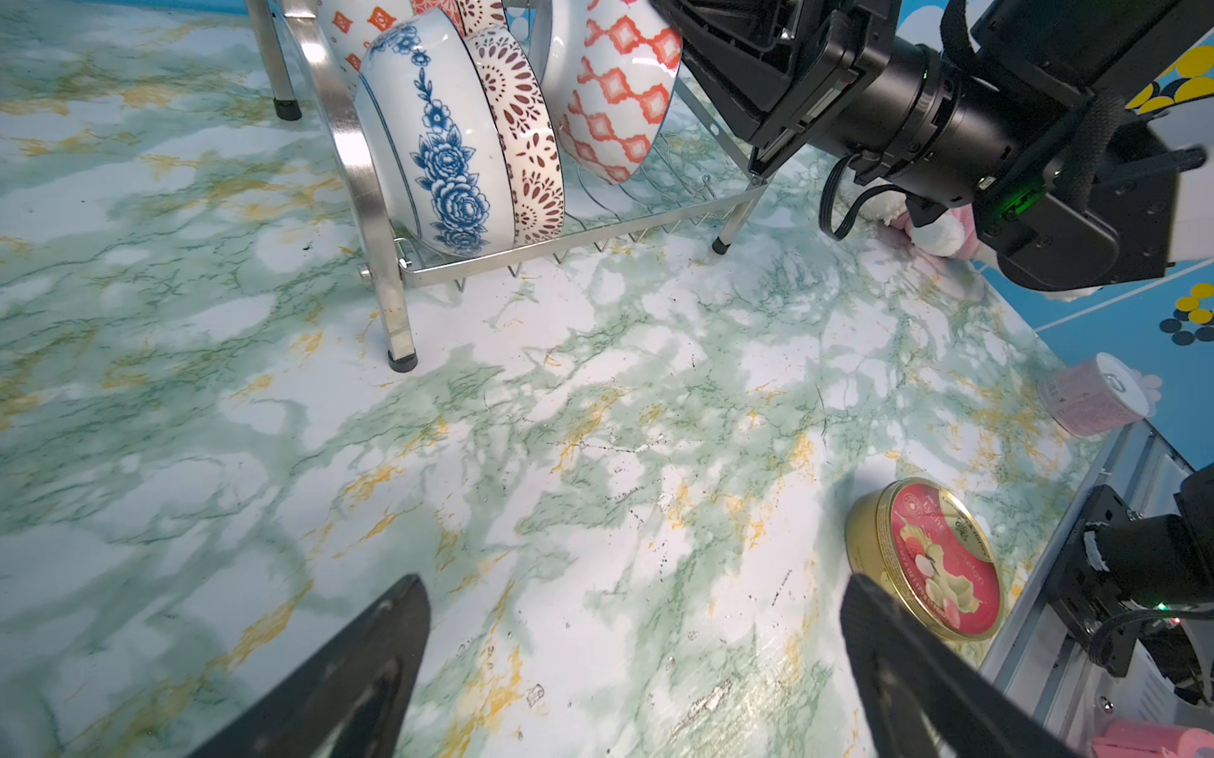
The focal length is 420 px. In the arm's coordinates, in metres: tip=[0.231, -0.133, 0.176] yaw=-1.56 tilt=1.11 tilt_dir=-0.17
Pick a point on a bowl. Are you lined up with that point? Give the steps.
Bowl: at (508, 80)
Where the gripper would land if lowered vertically: (521, 642)
Gap right in the image ≈ -0.058 m
Gap up in the image ≈ 0.209 m
Image right, in the arm's axes = (cos(yaw), sin(yaw)) = (cos(-1.56), sin(-1.56)) = (0.011, -1.000)
Image up, in the arm's axes = (-sin(yaw), cos(yaw)) = (1.000, 0.011)
Move = gap right · image right + gap up · image up = -0.058 · (0.011, -1.000) + 0.209 · (1.000, 0.011) = (0.208, 0.060) m
New position = tip + move = (0.231, -0.133) + (0.208, 0.060) = (0.439, -0.073) m
Distance to move = √(0.208² + 0.060²) = 0.216 m
Lined up (within 0.02 m)? 0.216 ≥ 0.02, so no
